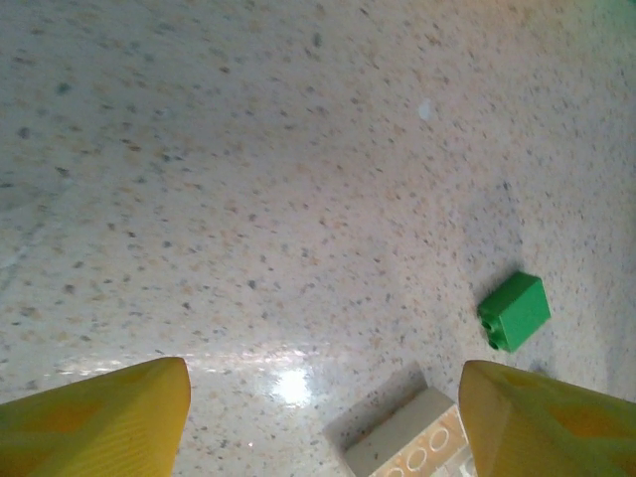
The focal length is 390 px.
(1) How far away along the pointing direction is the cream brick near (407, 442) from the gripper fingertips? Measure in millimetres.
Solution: Looks like 58 mm.
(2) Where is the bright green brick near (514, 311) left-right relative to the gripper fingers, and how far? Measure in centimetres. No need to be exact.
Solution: I'd say 11 cm right.
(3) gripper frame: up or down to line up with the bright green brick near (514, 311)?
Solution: The gripper should go down.
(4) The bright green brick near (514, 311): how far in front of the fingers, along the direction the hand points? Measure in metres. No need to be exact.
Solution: Estimated 0.11 m.
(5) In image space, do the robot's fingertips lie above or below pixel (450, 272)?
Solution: The robot's fingertips appear below pixel (450, 272) in the shot.
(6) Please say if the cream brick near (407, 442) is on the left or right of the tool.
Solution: I'm going with right.
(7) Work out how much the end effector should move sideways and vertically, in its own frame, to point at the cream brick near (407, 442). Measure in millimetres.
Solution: You'd move 43 mm right and 106 mm down.
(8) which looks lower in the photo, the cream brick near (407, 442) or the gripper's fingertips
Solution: In the photo, the cream brick near (407, 442) appears lower than the gripper's fingertips.
